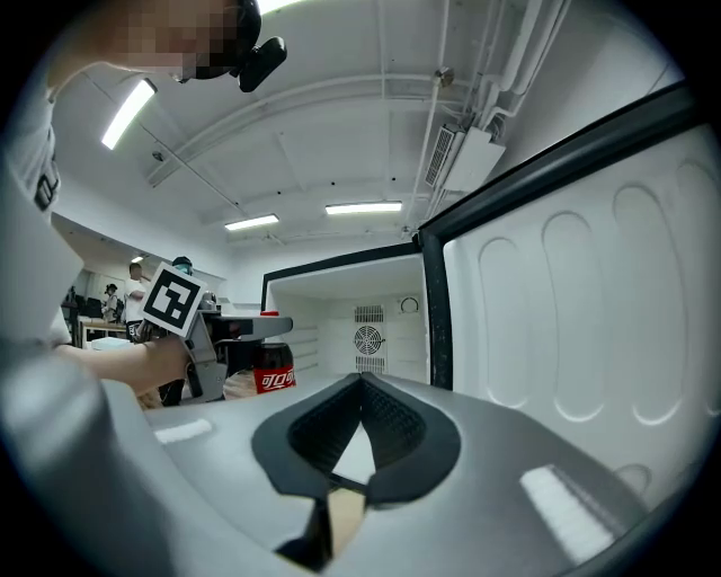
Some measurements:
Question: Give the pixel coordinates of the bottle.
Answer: <270, 379>

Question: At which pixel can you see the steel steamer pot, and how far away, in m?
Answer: Not in this picture

